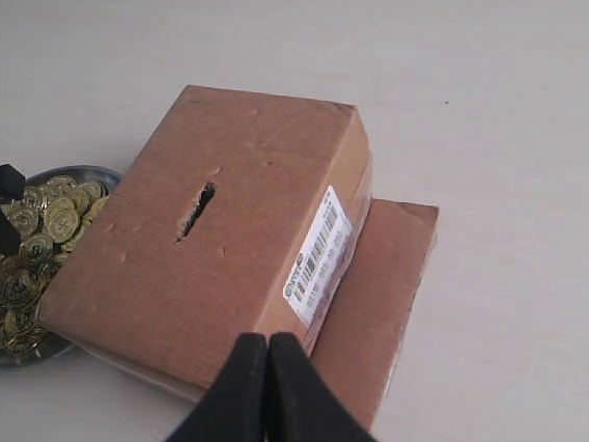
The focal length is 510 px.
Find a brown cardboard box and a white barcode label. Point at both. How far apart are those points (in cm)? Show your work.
Brown cardboard box: pixel (223, 228), depth ≈ 29.3 cm
White barcode label: pixel (323, 248), depth ≈ 30.5 cm
Offset in the image plane ≈ 6.0 cm
Depth offset = 30.5 − 29.3 = 1.2 cm
Total distance = √(offset in the image plane² + depth offset²) = √(6.0² + 1.2²) = 6.1 cm
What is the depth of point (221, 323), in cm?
26.1
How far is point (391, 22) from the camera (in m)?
0.521
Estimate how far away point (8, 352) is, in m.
0.409
